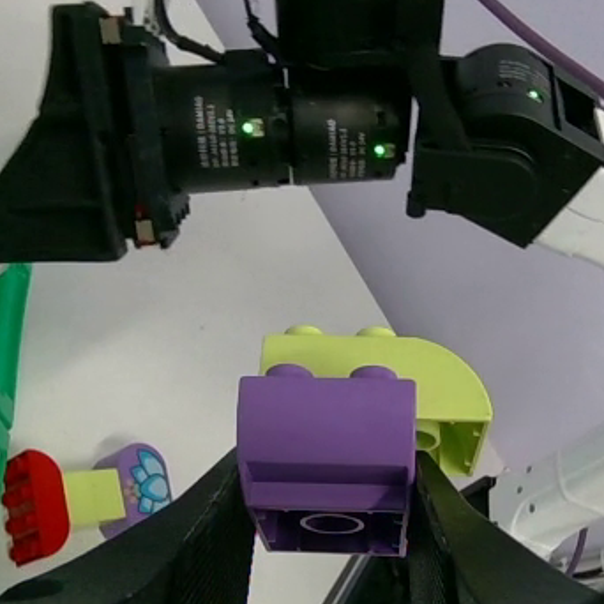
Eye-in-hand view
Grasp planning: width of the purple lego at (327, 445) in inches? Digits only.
1.2
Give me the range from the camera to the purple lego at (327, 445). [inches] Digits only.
4.7
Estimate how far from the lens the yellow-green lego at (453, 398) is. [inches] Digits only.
5.5
